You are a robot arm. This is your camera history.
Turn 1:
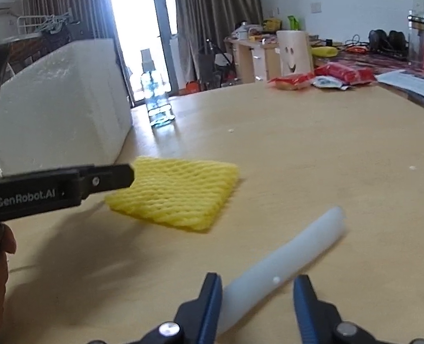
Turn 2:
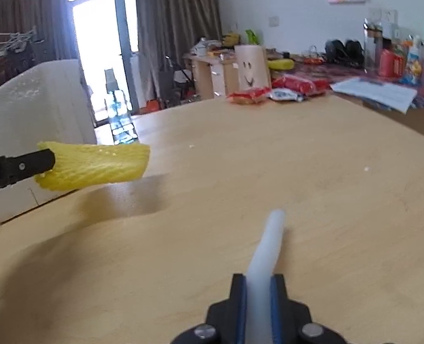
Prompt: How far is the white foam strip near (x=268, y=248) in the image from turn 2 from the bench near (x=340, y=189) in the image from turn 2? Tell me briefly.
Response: Straight line: 11.6 centimetres.

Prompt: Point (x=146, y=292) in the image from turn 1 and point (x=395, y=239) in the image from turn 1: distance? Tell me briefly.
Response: Looks like 16.7 centimetres.

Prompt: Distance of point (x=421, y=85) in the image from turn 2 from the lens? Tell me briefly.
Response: Roughly 66.4 centimetres.

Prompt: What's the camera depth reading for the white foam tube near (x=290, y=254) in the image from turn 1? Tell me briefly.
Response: Maybe 13.3 centimetres.

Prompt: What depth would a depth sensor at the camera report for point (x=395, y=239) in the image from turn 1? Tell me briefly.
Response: Around 13.3 centimetres.

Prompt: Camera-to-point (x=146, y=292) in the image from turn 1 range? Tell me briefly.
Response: 14.4 centimetres from the camera.

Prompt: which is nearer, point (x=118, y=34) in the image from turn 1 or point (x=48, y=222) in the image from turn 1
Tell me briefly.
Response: Point (x=48, y=222) in the image from turn 1 sits closer.

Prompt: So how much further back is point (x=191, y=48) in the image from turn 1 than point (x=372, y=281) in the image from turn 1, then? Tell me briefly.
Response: It's 308.6 centimetres farther away.

